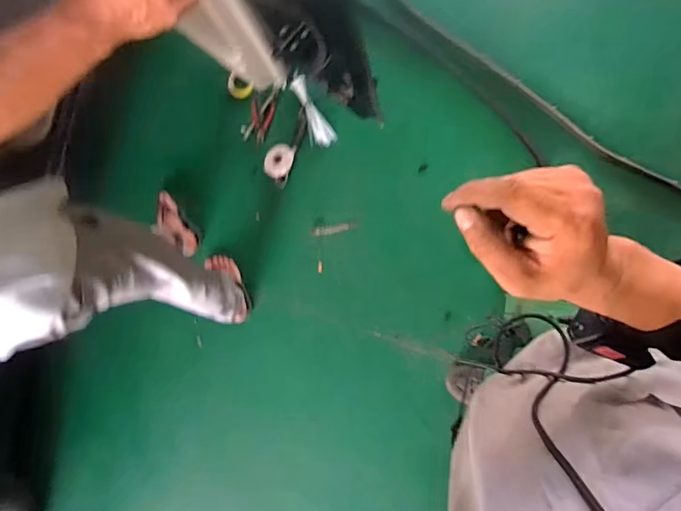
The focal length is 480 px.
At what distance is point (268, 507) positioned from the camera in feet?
5.497

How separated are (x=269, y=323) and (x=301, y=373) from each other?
207mm

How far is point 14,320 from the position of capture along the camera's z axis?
83.9 centimetres

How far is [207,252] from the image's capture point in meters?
1.643

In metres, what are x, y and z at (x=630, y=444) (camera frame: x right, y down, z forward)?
(0.167, 0.109, 0.275)

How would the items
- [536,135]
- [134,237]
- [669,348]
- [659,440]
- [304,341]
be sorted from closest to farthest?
[659,440] < [669,348] < [134,237] < [536,135] < [304,341]

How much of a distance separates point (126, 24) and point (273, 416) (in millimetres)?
1460

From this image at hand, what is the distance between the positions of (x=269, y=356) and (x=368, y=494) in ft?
1.807

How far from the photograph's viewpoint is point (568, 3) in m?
1.403

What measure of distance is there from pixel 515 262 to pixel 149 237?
983 millimetres

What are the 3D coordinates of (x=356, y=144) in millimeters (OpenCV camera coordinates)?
(52, -355, 1538)

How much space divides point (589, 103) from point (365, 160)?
0.700 m

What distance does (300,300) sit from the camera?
1.584 metres

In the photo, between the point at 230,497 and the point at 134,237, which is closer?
the point at 134,237

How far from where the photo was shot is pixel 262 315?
1617mm

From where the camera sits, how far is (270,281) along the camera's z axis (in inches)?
63.40

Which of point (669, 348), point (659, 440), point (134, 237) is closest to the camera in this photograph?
point (659, 440)

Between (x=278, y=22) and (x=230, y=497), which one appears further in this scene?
(x=230, y=497)

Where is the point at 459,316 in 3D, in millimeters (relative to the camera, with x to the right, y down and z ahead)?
(363, 186, 1458)

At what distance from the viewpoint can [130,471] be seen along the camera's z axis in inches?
67.13

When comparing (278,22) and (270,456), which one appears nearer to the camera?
(278,22)

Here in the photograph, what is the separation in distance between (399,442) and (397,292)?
1.579ft

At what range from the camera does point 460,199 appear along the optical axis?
0.328 metres
